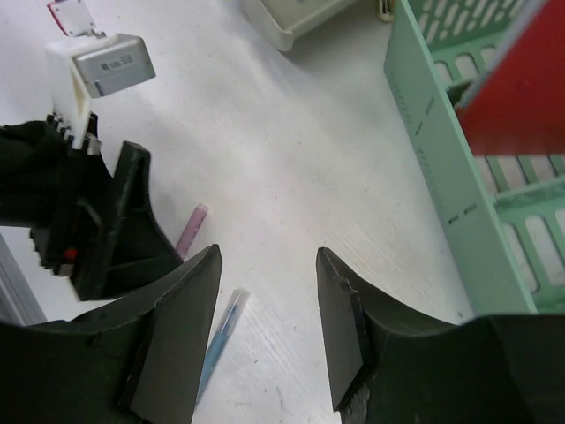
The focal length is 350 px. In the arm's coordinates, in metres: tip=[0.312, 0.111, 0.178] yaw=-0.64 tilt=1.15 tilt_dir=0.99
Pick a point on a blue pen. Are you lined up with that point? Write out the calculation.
Blue pen: pixel (234, 309)
Spot straight below the gripper: (299, 282)
Gap right in the picture ~ -0.058 m
Gap up in the picture ~ -0.023 m
Picture right, in the arm's axes = (cos(yaw), sin(yaw)) = (cos(-0.64), sin(-0.64)) = (0.802, -0.597)
Picture up, in the arm's axes = (-sin(yaw), cos(yaw)) = (0.597, 0.802)
Move = gap right * picture right + gap up * picture up = -0.058 * (0.802, -0.597) + (-0.023) * (0.597, 0.802) = (-0.060, 0.016) m
Target = tip + move = (0.312, 0.111) + (-0.060, 0.016) = (0.252, 0.127) m
Length of the move = sqrt((-0.060)**2 + 0.016**2) = 0.062 m
Lined up (within 0.02 m)? 0.062 >= 0.02, so no
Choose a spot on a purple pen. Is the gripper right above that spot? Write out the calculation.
Purple pen: pixel (197, 218)
Spot straight below the gripper: (299, 282)
Gap right in the picture ~ -0.096 m
Gap up in the picture ~ 0.058 m
Picture right, in the arm's axes = (cos(yaw), sin(yaw)) = (cos(-0.64), sin(-0.64)) = (0.802, -0.597)
Picture up, in the arm's axes = (-sin(yaw), cos(yaw)) = (0.597, 0.802)
Move = gap right * picture right + gap up * picture up = -0.096 * (0.802, -0.597) + 0.058 * (0.597, 0.802) = (-0.042, 0.104) m
Target = tip + move = (0.312, 0.111) + (-0.042, 0.104) = (0.270, 0.215) m
Length of the move = sqrt((-0.042)**2 + 0.104**2) = 0.112 m
Lined up (within 0.02 m)? 0.112 >= 0.02, so no
